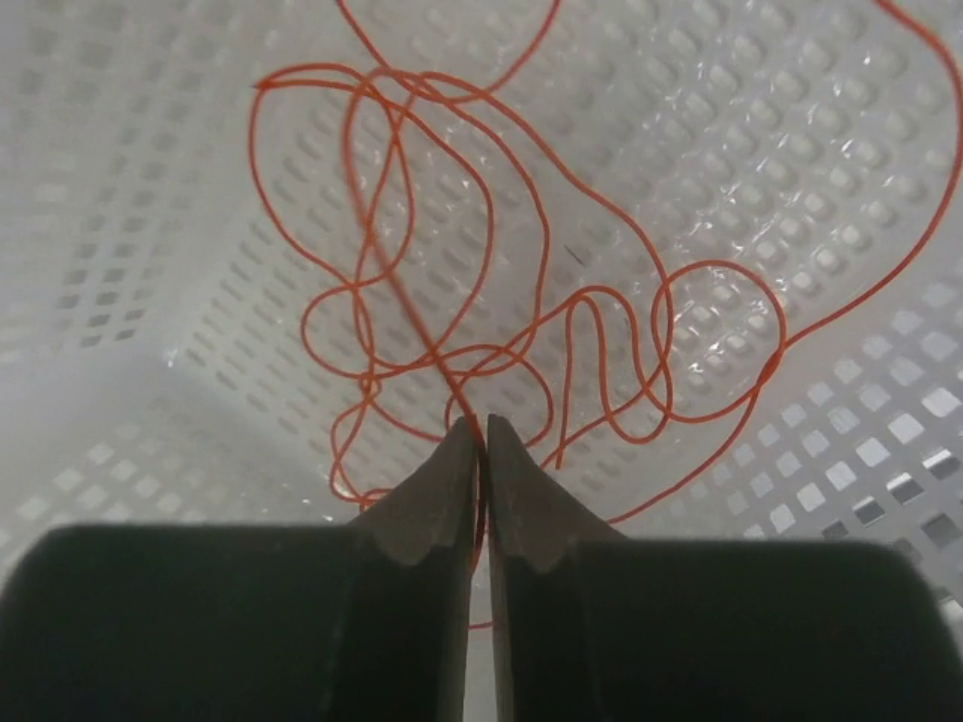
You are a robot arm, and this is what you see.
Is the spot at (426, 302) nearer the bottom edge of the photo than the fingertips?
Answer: No.
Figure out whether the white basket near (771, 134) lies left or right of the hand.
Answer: Right.
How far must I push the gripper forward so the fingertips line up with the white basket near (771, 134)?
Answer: 81 millimetres.
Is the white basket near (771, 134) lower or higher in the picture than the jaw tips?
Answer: Higher.
